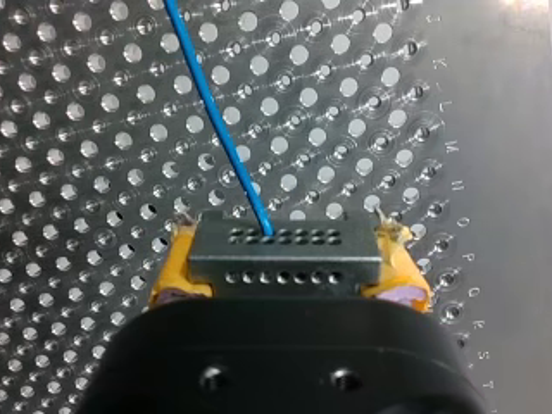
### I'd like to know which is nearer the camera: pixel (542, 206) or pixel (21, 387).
pixel (542, 206)

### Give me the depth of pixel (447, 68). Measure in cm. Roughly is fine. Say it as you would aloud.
twenty-five centimetres

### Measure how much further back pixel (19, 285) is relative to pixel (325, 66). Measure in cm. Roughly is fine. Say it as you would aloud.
six centimetres

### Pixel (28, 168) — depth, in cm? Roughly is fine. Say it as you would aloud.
twenty-nine centimetres

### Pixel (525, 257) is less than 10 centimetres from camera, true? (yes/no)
no

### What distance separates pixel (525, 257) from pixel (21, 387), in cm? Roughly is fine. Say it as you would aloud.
thirty-two centimetres

